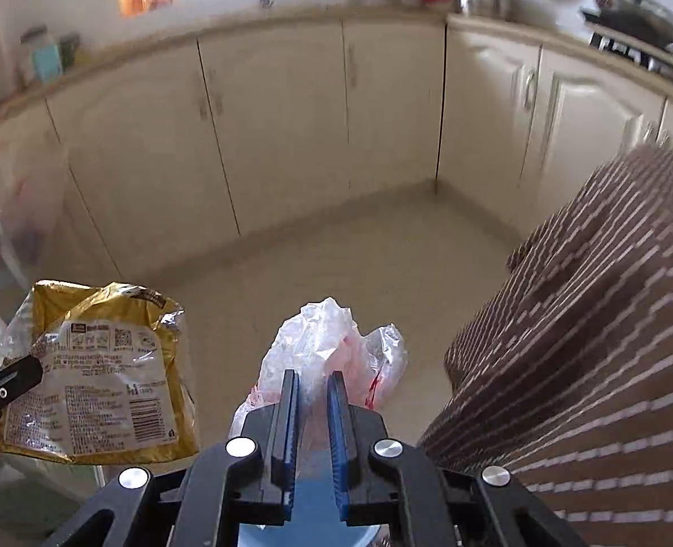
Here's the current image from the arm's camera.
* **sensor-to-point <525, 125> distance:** 92.3 centimetres
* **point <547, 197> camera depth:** 95.8 centimetres
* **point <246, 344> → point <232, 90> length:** 70.8 centimetres
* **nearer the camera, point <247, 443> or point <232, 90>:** point <247, 443>
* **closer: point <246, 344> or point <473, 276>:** point <246, 344>
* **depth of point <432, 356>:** 86.8 centimetres
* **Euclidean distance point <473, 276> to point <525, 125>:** 53.1 centimetres
